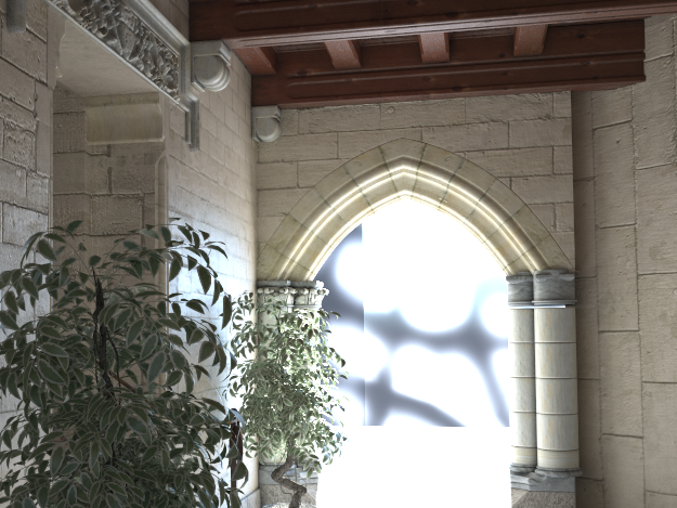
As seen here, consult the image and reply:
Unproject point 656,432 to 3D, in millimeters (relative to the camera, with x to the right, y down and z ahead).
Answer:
(1970, 1114, 6115)

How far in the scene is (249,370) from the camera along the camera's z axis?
19.1 ft

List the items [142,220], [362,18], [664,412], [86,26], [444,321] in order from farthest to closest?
[444,321], [664,412], [362,18], [142,220], [86,26]

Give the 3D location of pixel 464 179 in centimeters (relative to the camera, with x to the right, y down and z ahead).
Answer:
(84, -50, 657)

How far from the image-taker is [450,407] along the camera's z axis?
8.28 m

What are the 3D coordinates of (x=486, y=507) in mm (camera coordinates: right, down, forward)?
(1154, 1980, 7542)

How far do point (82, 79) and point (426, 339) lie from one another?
4.66 metres

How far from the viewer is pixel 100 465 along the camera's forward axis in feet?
7.41

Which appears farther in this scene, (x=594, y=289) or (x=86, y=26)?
(x=594, y=289)

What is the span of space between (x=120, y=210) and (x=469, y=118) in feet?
9.14

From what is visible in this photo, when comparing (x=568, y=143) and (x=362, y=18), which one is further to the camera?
(x=568, y=143)

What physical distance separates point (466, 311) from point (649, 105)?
2633 mm

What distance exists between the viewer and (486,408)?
824cm

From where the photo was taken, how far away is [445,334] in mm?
8335

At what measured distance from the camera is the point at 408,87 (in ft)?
21.4

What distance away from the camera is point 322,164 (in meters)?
6.70

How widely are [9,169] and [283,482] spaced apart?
313 centimetres

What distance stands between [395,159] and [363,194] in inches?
13.3

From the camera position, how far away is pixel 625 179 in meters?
6.40

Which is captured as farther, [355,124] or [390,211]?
[390,211]

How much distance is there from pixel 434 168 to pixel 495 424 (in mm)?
2677

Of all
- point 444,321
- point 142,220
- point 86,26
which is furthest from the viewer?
point 444,321

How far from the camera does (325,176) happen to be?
22.0 ft
